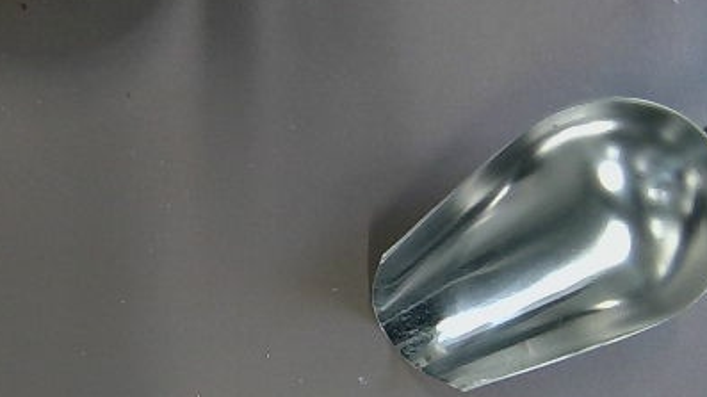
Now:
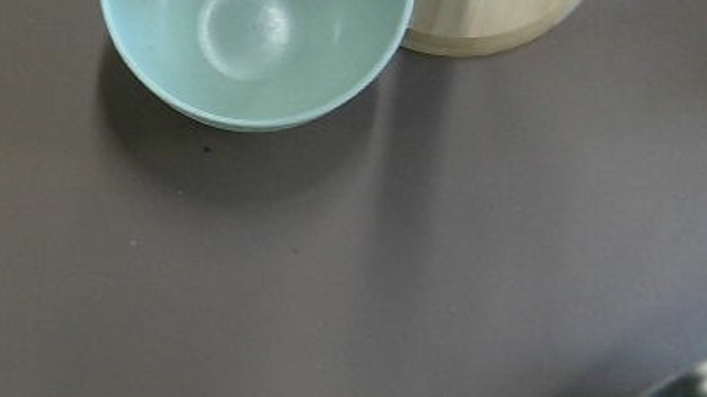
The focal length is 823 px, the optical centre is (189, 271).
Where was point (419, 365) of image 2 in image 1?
[265, 186]
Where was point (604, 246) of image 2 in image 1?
[430, 38]
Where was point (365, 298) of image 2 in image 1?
[203, 129]
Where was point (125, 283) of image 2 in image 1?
out of view
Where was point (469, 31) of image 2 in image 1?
out of view
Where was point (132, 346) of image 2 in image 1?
out of view
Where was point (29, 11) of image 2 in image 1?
out of view
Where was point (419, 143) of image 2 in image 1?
out of view
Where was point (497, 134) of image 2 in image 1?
out of view
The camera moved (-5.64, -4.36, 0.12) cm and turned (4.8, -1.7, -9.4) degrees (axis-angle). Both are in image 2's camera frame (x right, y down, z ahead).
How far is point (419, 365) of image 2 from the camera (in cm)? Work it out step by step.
Same point in image 1: (265, 186)
Lens distortion: small
With the camera's turn undone = (265, 186) rotated by (-4.8, 1.7, 9.4) degrees = (296, 270)
Shift in x = 296 - 419 = -123 px
Pixels from centre = 296 - 189 = 107 px
Depth = (focal length · move right - pixels from centre · move ahead) / shift = (823 · (-5.64) - 107 · 0.12) / (-123) = (-4641.72 - 12.84) / (-123) = -4654.56 / (-123) = 37.8 cm
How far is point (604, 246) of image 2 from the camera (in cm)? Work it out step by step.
Same point in image 1: (430, 38)
Lens distortion: small
With the camera's turn undone = (430, 38) rotated by (-4.8, 1.7, 9.4) degrees = (481, 152)
Shift in x = 481 - 604 = -123 px
Pixels from centre = 481 - 189 = 292 px
Depth = (focal length · move right - pixels from centre · move ahead) / shift = (823 · (-5.64) - 292 · 0.12) / (-123) = (-4641.72 - 35.04) / (-123) = -4676.76 / (-123) = 38.0 cm
